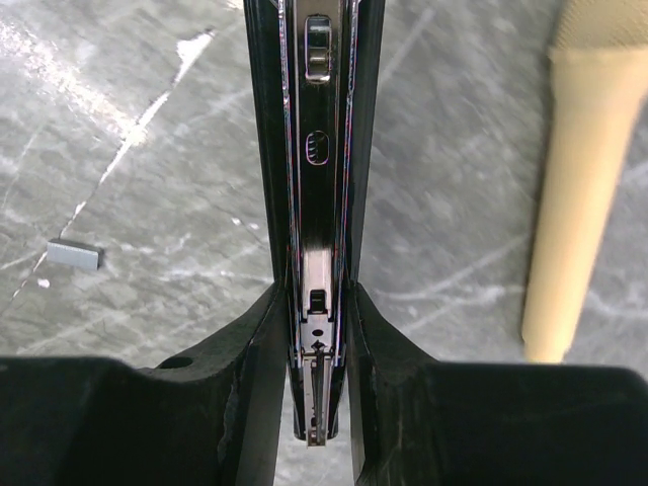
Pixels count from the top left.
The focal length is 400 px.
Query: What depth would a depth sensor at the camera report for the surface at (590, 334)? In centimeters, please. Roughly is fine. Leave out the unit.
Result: 30
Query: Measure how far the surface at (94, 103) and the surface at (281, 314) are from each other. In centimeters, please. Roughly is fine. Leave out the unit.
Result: 16
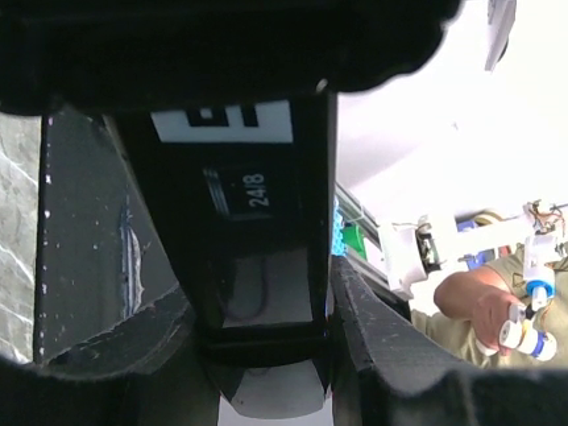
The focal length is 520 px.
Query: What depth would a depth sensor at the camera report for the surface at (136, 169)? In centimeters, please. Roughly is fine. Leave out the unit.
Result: 7
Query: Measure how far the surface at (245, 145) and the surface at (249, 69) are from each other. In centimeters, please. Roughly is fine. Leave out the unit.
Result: 2
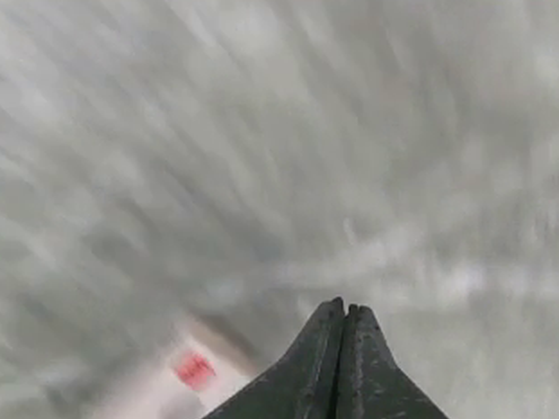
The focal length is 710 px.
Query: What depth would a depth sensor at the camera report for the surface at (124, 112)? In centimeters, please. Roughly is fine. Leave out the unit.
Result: 19
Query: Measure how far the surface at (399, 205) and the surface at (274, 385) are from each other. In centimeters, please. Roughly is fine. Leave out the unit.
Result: 13
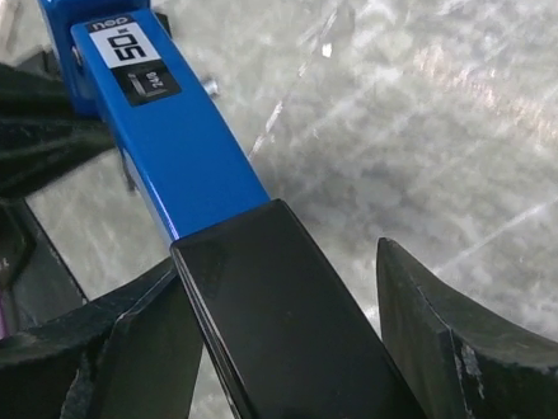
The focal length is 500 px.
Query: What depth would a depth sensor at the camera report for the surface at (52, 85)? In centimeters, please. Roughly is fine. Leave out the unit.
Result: 22
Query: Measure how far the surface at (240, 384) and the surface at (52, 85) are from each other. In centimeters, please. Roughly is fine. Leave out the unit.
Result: 18
